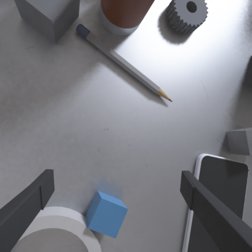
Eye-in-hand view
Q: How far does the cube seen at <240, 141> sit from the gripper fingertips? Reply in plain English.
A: I estimate 17.7 cm.
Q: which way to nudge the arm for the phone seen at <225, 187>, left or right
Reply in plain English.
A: Right, as far as I can tell.
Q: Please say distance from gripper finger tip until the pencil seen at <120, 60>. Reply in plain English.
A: 13.4 cm away.
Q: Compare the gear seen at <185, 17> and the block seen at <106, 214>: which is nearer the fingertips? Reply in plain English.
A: That's the block.
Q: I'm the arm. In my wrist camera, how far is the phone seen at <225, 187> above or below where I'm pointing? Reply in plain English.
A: I'd say 6.0 cm down.
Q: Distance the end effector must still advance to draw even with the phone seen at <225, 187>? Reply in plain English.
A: Close to 8.9 cm.
